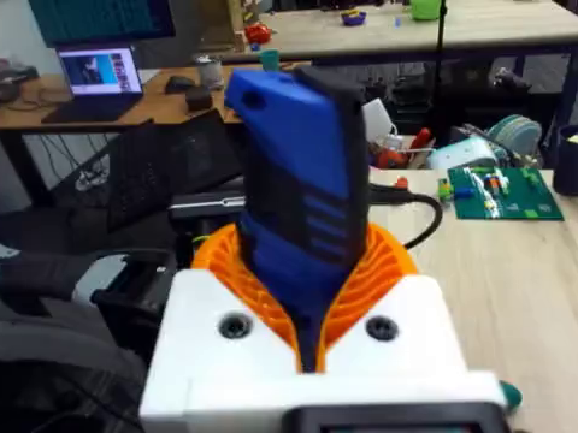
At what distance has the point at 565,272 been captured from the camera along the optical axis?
0.593m

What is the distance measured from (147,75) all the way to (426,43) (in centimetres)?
128.0

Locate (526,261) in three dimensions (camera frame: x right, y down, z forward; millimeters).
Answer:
(336, 64, 618)

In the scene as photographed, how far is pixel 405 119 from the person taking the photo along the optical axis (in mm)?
2676

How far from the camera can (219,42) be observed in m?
2.296

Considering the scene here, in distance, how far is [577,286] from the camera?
0.569m

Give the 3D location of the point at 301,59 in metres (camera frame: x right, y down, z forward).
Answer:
(0.061, -0.759, 2.112)

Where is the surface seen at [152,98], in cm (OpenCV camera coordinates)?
(-53.0, -46.1, 171.2)

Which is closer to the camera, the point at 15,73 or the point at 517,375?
the point at 517,375

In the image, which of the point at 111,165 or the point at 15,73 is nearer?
the point at 111,165

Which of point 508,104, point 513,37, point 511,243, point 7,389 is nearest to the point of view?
point 511,243

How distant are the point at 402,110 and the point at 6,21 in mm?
2306

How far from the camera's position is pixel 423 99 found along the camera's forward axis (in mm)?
2781

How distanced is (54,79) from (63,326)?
6.670 ft

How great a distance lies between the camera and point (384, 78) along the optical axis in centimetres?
315.4

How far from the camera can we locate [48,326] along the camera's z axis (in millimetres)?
423

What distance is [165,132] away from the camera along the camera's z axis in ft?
3.665

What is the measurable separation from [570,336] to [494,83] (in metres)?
2.321

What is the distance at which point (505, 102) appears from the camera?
211.7 cm

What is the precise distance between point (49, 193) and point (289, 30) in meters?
1.663

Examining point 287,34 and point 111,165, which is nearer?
point 111,165

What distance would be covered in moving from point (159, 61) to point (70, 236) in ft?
3.564

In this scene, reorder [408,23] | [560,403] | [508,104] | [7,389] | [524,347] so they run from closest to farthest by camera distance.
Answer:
[560,403], [524,347], [7,389], [508,104], [408,23]
